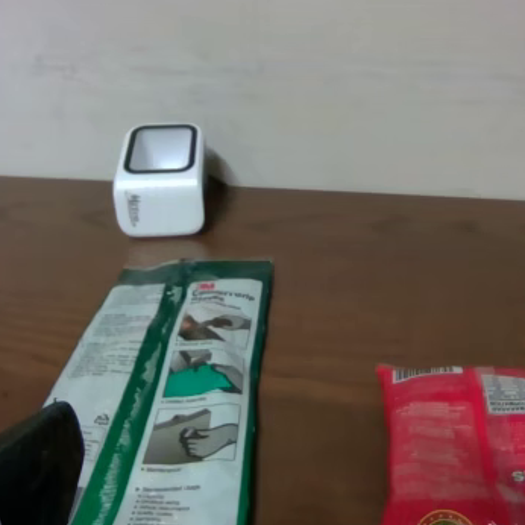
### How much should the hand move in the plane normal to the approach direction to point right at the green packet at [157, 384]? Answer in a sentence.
The in-plane displacement from the gripper axis to the green packet at [157, 384] amounts to 4.1 inches to the left and 5.2 inches down.

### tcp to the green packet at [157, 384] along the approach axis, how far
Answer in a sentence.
The approach depth from the fingertips to the green packet at [157, 384] is about 7.1 inches.

